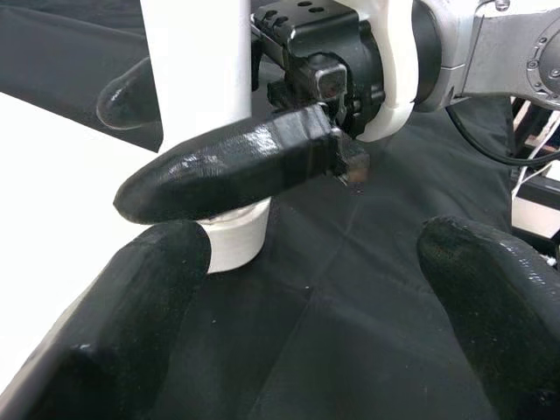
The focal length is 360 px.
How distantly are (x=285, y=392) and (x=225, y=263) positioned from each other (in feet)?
0.221

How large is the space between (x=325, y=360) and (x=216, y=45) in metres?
0.141

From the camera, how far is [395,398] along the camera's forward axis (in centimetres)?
15.7

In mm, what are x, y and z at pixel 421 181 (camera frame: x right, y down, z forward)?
(100, -20, 259)

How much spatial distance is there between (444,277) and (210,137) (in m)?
0.071

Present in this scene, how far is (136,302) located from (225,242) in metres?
0.108

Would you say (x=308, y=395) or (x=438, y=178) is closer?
(x=308, y=395)

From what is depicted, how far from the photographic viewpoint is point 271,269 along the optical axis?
0.197 meters

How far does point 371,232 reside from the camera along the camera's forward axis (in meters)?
0.224

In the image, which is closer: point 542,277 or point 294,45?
point 542,277

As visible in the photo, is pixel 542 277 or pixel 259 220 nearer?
pixel 542 277

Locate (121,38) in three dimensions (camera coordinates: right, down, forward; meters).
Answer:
(-0.164, -0.172, 0.357)

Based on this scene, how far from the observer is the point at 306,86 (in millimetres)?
135

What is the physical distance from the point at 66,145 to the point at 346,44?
199mm

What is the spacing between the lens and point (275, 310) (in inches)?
7.14

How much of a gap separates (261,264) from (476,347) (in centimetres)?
13.5

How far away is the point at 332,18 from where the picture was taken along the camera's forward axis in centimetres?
12.9

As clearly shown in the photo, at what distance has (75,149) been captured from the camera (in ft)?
0.771

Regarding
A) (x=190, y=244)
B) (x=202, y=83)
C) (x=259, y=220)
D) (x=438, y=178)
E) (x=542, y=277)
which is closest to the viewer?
(x=542, y=277)

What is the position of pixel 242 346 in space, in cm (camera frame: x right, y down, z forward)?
(-1.9, 6.5, 16.7)

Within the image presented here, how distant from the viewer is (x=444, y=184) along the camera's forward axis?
10.22 inches

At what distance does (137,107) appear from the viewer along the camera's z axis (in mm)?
161

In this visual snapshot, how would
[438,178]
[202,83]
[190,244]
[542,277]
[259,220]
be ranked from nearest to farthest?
[542,277] < [190,244] < [202,83] < [259,220] < [438,178]
